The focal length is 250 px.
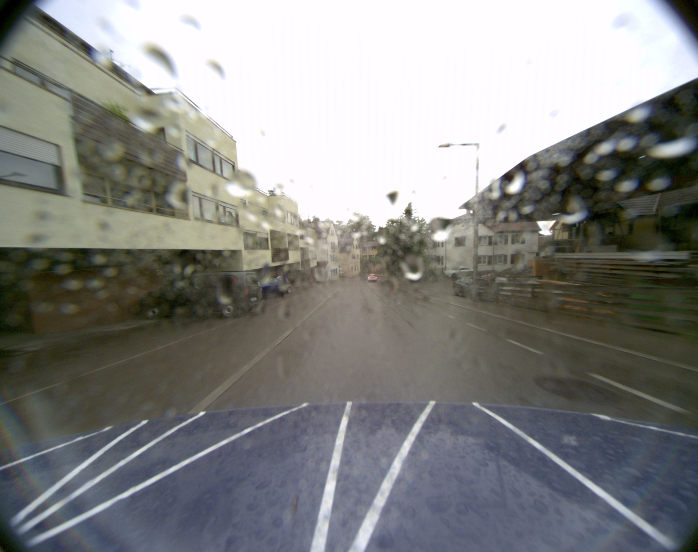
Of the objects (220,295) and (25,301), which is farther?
(220,295)

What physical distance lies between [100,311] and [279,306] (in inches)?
268

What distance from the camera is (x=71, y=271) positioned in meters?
8.08

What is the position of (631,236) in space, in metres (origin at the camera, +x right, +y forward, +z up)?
(23.39, 20.38, 3.47)

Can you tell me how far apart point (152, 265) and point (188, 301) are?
3489 mm

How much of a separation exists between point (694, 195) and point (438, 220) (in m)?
17.8

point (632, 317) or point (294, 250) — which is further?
point (294, 250)

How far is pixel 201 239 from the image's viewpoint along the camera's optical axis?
38.5 feet

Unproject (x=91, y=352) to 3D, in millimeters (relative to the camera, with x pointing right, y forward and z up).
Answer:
(-6496, 6153, -1856)

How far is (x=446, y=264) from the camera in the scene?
110ft

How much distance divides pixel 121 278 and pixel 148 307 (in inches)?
59.6

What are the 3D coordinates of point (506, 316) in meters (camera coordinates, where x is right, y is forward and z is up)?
(5.93, 9.30, -1.43)

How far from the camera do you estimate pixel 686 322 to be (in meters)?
4.88

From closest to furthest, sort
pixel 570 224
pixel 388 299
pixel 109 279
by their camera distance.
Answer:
pixel 109 279, pixel 388 299, pixel 570 224

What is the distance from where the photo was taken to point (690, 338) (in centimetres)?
481

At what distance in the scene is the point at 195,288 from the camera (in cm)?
953

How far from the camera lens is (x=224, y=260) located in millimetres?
15517

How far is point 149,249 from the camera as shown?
8927mm

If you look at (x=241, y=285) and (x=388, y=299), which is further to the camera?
(x=388, y=299)

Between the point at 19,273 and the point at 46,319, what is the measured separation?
4.77 feet

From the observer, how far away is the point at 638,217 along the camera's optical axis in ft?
66.0

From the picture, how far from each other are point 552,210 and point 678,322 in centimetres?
2048

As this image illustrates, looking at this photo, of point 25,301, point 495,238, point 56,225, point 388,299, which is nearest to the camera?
point 56,225
